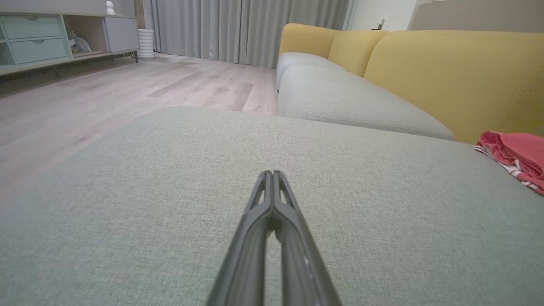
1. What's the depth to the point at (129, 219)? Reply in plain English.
Maybe 184 mm.
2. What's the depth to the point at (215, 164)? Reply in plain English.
Maybe 262 mm.
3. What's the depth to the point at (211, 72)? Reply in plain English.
Maybe 2476 mm.
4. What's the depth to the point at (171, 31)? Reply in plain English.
Maybe 3174 mm.
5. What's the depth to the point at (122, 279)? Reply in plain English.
Maybe 144 mm.
